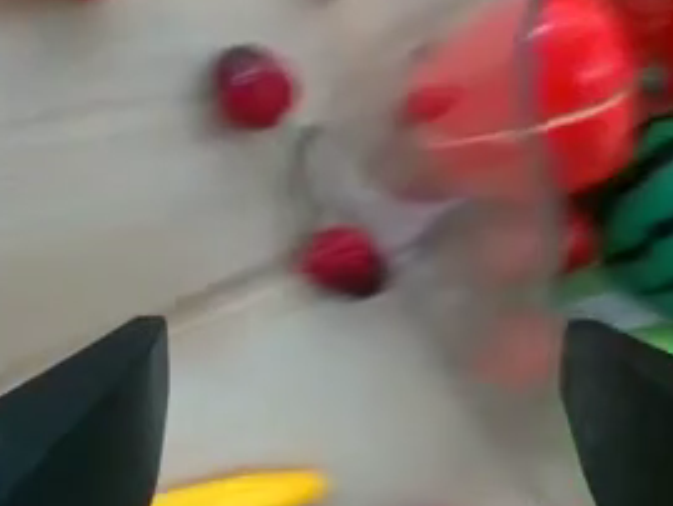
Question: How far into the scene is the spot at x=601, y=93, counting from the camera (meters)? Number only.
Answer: 0.204

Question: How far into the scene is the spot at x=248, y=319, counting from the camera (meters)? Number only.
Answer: 0.223

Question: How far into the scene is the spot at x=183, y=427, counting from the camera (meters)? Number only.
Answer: 0.217

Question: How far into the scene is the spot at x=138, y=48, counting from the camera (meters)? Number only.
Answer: 0.208

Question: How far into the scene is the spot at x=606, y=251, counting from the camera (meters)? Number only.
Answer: 0.230

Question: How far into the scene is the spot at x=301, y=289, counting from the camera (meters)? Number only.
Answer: 0.229

